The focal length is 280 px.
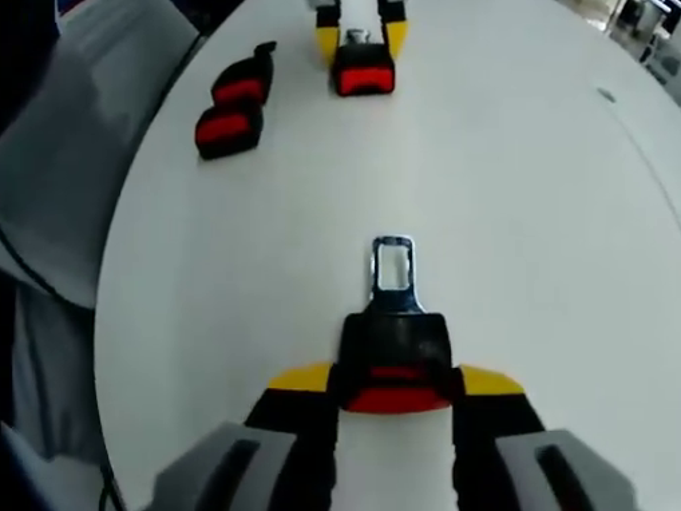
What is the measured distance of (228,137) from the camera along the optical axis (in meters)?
0.182

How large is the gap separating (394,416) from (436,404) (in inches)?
1.17

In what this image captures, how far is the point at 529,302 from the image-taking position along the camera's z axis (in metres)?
0.137

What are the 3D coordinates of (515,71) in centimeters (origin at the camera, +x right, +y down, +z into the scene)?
(19.7, -21.8, 23.2)

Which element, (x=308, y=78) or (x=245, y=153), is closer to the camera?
(x=245, y=153)

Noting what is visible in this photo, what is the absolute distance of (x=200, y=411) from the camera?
13.1 cm

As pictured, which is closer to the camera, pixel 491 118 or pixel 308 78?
pixel 491 118

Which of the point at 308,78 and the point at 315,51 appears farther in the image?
the point at 315,51

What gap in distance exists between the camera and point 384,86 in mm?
204

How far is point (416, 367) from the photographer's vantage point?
0.104m

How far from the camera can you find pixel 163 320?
0.153 m

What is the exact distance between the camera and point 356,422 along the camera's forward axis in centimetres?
12.4

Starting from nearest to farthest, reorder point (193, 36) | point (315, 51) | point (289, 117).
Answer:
point (289, 117), point (315, 51), point (193, 36)

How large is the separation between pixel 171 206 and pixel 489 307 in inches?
8.91

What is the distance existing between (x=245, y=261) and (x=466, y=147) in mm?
172

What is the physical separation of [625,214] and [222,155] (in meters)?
0.345

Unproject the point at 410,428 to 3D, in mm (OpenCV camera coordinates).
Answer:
(31, 87, 120)

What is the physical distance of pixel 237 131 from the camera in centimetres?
18.1

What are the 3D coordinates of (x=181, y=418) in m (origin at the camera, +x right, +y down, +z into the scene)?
(-0.099, 0.096, 0.129)

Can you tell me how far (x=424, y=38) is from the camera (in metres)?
0.266

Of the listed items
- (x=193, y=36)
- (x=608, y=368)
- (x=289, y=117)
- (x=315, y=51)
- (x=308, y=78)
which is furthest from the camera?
(x=193, y=36)

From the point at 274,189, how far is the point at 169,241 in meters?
0.086

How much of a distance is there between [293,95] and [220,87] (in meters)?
0.068
